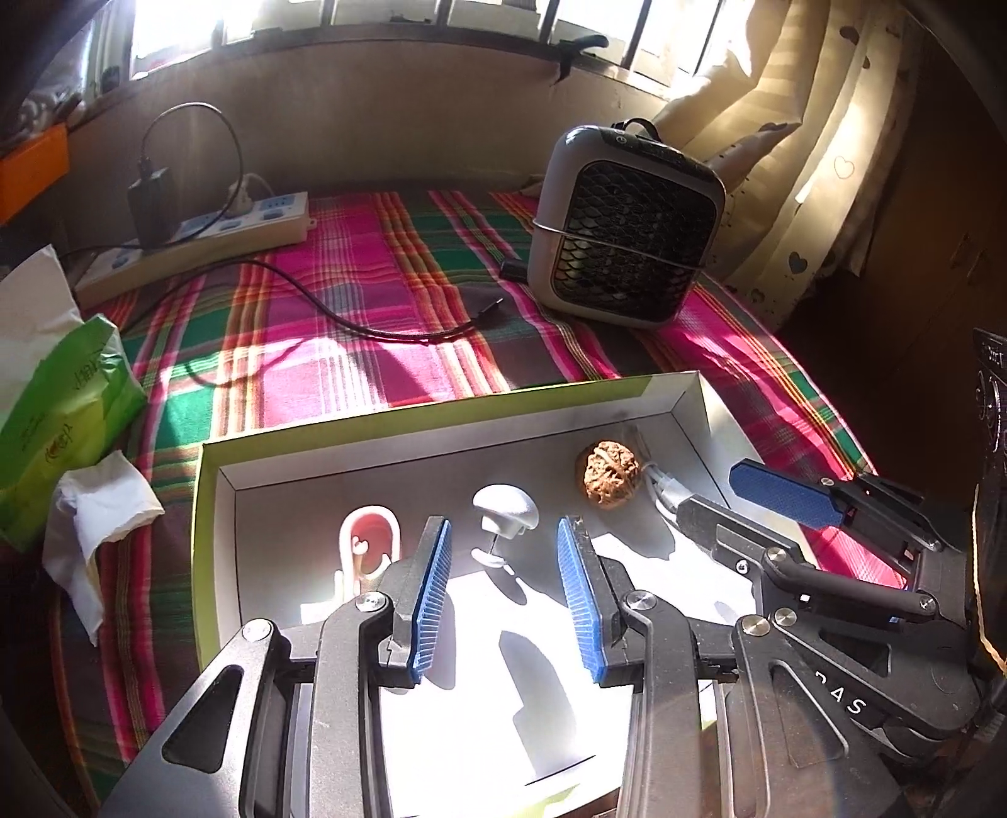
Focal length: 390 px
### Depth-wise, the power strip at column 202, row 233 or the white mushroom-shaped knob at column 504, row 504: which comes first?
The white mushroom-shaped knob.

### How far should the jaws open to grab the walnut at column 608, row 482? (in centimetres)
2.8 cm.

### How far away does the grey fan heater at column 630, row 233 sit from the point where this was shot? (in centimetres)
20.4 cm.

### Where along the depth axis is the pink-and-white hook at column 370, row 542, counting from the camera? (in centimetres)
12.4 cm.

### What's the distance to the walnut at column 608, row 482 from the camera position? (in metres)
0.156 m.

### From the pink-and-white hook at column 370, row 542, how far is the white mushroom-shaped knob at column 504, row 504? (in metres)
0.049 m.

